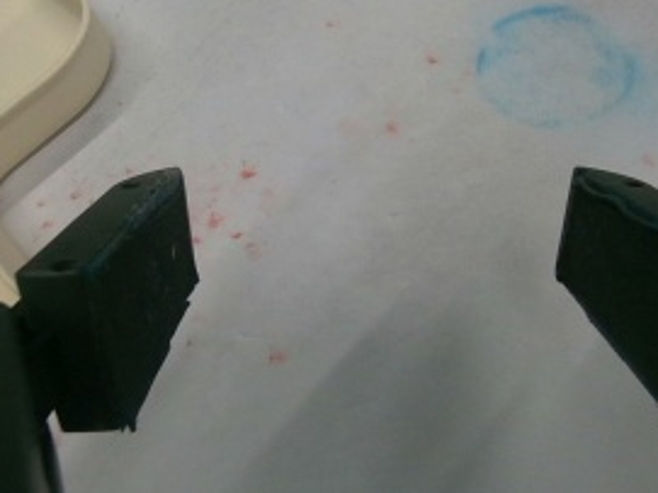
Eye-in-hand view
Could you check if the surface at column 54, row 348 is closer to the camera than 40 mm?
no
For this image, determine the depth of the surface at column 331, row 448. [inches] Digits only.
4.8
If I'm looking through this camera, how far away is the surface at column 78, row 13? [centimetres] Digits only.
19.9
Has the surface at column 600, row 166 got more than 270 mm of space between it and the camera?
no
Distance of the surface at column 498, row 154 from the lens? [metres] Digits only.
0.146
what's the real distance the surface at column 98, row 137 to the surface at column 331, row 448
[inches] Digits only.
5.2
